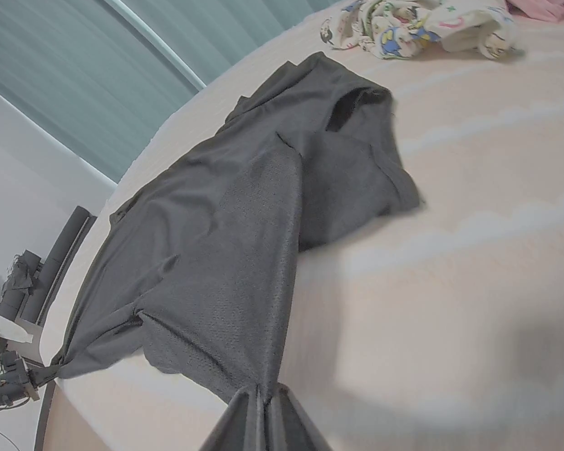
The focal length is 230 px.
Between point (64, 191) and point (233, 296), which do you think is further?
point (64, 191)

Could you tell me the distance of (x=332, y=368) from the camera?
94mm

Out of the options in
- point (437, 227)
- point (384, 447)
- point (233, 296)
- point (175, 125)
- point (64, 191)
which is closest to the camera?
point (384, 447)

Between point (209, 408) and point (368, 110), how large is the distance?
244 mm

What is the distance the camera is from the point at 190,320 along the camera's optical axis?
0.452 feet

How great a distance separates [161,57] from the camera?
4.462 ft

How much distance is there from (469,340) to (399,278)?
1.64 inches

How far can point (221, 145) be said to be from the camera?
325mm

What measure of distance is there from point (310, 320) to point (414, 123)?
6.12 inches

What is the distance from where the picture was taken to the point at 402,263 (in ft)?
0.35

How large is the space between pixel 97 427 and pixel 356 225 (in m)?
0.32

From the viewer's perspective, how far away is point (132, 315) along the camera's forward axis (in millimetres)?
184

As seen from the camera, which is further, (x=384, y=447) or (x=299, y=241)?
(x=299, y=241)

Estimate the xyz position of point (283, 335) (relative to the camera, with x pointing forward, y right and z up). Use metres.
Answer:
(0.107, 0.001, -0.053)

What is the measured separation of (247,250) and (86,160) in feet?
9.50

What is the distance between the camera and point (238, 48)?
52.40 inches

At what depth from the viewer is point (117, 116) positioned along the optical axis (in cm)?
170.8

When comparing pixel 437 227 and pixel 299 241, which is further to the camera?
pixel 299 241

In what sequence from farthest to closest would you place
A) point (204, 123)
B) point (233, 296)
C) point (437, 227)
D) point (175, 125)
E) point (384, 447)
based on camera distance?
point (175, 125) > point (204, 123) > point (233, 296) > point (437, 227) > point (384, 447)

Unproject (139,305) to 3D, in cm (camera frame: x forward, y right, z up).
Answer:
(17.6, -12.6, -6.7)

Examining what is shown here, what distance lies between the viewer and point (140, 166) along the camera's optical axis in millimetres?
833

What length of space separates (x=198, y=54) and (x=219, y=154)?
1556 millimetres

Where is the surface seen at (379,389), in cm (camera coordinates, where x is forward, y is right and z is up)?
(7.9, 4.2, -6.5)
